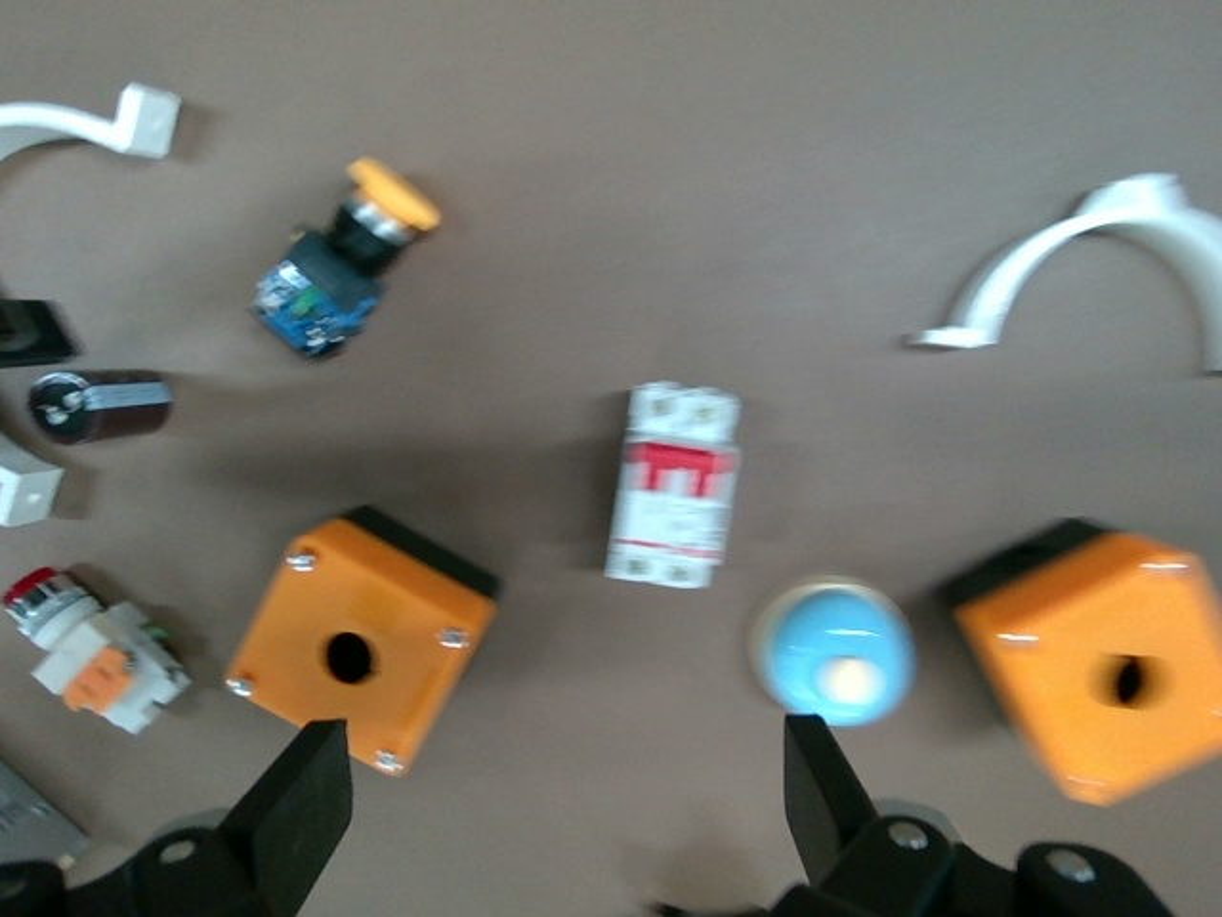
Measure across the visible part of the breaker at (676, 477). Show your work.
True span ≈ 7.6 cm
Opposite edges: (661, 585), (690, 389)
Apparent span = √((690 − 661)² + (585 − 389)²) = 198 px
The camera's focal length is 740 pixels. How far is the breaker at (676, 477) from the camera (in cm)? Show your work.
Distance from the camera = focal length × true span ÷ apparent span = 740 × 7.6 ÷ 198 = 28.4 cm
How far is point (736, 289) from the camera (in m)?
0.318
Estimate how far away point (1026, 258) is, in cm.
29.4
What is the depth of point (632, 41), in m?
0.305
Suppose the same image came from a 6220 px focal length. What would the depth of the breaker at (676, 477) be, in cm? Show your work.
Distance from the camera = focal length × true span ÷ apparent span = 6220 × 7.6 ÷ 198 = 238.7 cm
